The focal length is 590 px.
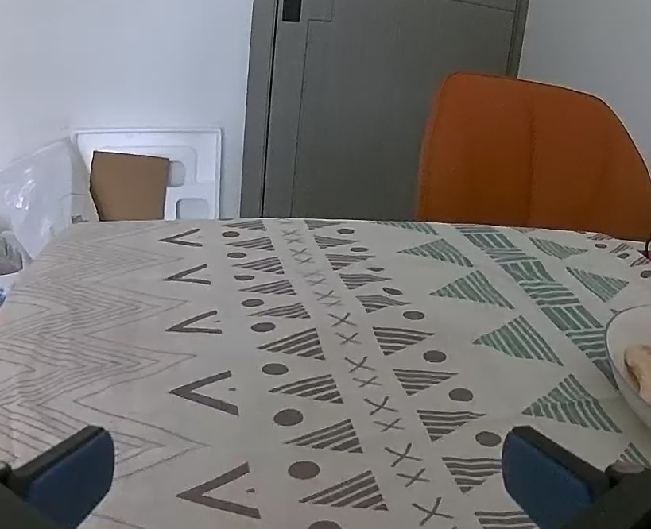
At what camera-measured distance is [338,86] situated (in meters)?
1.803

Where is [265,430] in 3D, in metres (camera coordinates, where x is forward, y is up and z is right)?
(0.361, -0.104, -0.037)

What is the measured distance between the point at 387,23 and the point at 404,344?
1.525 meters

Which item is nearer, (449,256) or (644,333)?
(644,333)

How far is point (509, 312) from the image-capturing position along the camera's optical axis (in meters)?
0.523

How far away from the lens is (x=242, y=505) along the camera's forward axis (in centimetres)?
30.2

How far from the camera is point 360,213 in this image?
2001mm

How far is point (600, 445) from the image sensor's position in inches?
14.54

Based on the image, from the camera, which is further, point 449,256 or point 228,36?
point 228,36

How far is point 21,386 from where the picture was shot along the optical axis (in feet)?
1.185

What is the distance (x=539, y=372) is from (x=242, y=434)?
0.785ft

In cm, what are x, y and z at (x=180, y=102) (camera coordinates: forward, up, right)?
(173.8, 50.3, -44.4)

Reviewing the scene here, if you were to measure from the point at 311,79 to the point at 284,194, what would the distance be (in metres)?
0.387

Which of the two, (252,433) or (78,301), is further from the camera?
(78,301)

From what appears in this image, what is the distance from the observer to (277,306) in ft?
1.620

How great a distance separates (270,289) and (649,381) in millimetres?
330

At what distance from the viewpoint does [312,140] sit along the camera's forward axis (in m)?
1.860

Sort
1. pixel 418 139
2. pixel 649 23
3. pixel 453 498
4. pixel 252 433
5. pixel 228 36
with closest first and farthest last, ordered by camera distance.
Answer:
pixel 453 498
pixel 252 433
pixel 649 23
pixel 228 36
pixel 418 139

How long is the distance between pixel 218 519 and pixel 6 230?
165.6 centimetres

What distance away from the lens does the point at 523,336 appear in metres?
0.489

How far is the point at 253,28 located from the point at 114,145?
55.5cm

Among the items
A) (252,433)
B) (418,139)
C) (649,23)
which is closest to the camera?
(252,433)

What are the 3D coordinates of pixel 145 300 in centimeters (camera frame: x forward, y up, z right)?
(48.3, -3.0, -15.1)
